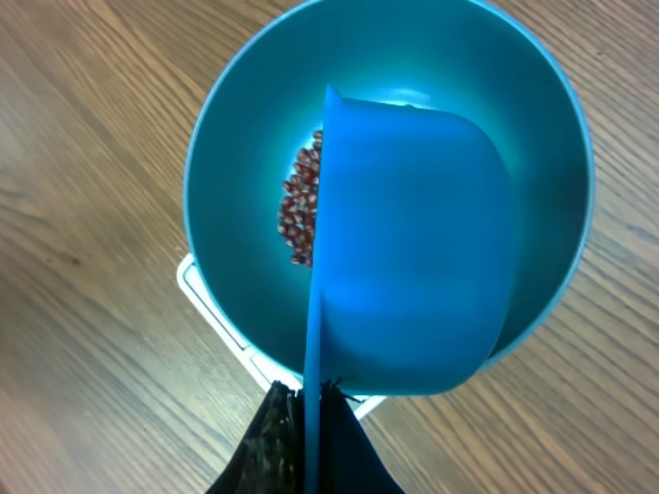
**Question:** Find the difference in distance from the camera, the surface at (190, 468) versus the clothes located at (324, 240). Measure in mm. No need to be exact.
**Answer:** No clothes in view

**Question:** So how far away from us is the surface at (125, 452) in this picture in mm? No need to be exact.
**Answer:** 333mm

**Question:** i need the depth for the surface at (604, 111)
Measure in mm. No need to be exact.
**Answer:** 249mm

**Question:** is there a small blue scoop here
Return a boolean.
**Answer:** True

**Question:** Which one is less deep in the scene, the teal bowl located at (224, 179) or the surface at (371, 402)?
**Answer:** The teal bowl located at (224, 179)

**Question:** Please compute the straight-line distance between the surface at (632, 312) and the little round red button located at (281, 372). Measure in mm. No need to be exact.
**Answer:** Not in view

